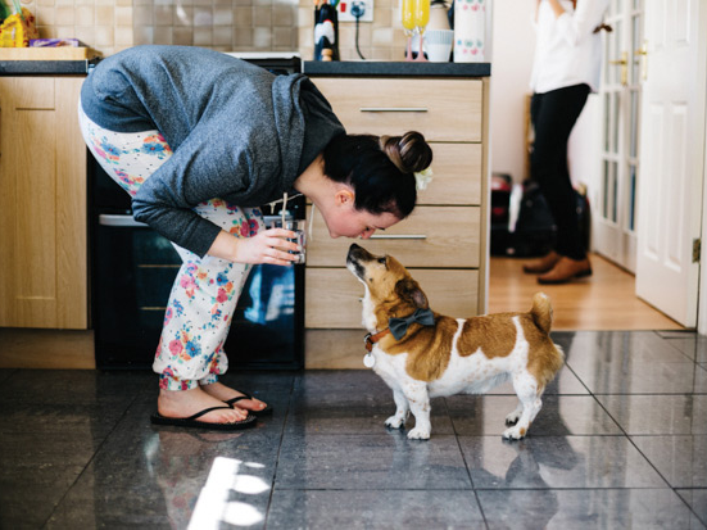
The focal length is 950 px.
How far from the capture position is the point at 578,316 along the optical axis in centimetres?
375

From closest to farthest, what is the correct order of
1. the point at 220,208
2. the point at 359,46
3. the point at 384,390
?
the point at 220,208
the point at 384,390
the point at 359,46

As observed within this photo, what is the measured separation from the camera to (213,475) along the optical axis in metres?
2.06

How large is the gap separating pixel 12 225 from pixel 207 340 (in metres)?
0.90

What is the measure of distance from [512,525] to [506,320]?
24.9 inches

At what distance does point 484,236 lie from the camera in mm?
2925

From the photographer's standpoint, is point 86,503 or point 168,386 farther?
point 168,386

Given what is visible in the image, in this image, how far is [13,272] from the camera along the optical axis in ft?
9.52

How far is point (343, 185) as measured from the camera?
2.05 m

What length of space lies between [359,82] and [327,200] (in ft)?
2.82

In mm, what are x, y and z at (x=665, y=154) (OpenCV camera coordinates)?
(1237, -438, 3745)

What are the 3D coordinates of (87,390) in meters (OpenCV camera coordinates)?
(-0.76, 0.36, 2.74)

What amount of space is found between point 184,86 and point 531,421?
1147mm

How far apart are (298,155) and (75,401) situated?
43.7 inches

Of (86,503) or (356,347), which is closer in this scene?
(86,503)

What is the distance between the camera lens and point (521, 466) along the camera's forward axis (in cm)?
211

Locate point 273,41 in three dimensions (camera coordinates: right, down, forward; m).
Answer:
(-0.28, -0.80, 3.39)

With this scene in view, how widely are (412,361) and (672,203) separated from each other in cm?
185

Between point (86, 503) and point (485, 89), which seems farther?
point (485, 89)

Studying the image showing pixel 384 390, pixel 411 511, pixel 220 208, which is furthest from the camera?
pixel 384 390

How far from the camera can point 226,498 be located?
6.29ft

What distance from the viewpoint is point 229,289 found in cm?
233

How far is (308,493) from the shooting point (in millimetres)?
1946
